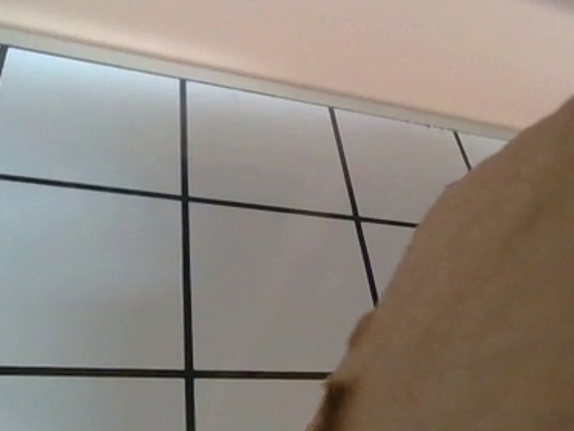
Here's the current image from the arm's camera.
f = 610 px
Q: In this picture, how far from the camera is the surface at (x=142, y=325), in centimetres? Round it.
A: about 27 cm
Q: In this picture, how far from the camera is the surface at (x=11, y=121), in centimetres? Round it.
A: about 33 cm
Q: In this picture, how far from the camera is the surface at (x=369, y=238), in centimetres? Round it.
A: about 35 cm
